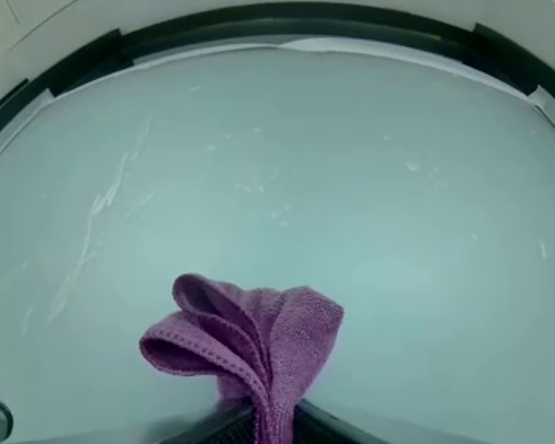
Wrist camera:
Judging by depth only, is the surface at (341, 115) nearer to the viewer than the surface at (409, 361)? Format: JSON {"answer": false}
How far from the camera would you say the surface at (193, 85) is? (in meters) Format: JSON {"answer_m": 0.446}
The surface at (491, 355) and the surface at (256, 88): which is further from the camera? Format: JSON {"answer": "surface at (256, 88)"}
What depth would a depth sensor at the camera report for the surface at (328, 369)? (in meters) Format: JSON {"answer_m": 0.133}
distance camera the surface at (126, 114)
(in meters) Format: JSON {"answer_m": 0.415}
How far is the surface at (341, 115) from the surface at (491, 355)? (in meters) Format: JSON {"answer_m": 0.318}
